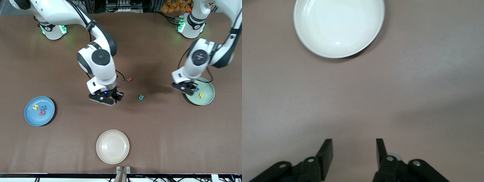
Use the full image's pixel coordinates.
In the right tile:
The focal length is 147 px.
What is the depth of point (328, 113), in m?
0.339
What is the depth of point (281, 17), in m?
0.358
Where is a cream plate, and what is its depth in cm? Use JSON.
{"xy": [340, 26], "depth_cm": 33.8}
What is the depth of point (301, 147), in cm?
34.3
